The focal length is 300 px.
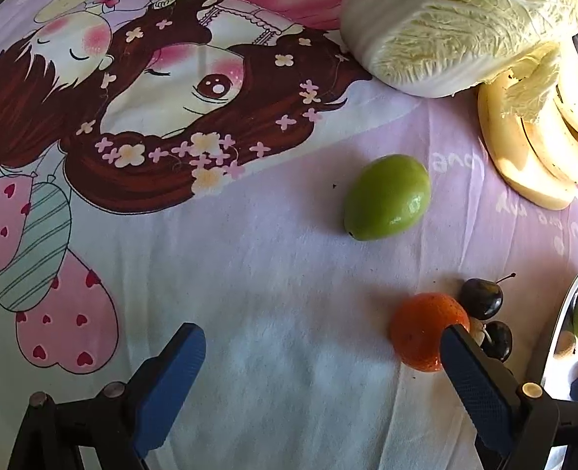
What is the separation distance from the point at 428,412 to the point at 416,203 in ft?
0.39

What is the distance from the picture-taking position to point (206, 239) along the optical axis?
141mm

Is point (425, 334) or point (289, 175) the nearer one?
point (425, 334)

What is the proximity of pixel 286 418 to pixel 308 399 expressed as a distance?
15mm

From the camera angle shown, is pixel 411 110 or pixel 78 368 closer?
pixel 78 368

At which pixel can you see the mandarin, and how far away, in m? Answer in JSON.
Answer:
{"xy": [426, 331], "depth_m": 0.123}

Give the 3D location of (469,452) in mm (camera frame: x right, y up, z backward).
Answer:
(113, -141, -131)

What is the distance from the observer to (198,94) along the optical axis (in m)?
0.16

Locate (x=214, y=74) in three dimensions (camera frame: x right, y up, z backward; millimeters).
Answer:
(-48, 98, -164)

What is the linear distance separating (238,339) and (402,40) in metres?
0.18

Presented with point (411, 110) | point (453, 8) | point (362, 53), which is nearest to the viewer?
point (453, 8)

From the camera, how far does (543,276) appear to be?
178 millimetres

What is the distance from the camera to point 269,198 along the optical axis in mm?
152

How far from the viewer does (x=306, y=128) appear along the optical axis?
0.17m

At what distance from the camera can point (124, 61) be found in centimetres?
15.5

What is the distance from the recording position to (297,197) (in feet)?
0.51

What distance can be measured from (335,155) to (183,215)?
0.292 feet

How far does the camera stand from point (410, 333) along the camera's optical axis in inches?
5.08
